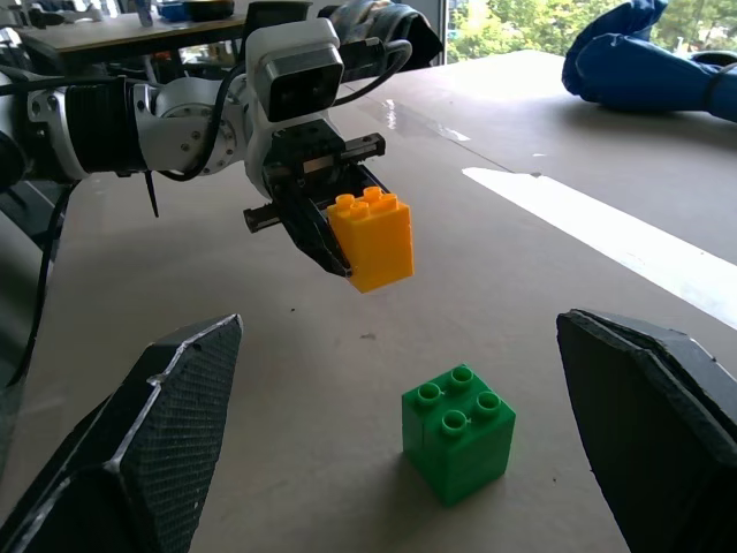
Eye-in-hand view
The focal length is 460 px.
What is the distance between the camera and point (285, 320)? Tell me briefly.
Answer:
Around 10.7 in.
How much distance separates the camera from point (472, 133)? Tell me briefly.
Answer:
20.2 in.
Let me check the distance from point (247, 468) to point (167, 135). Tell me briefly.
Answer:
9.3 in or so.
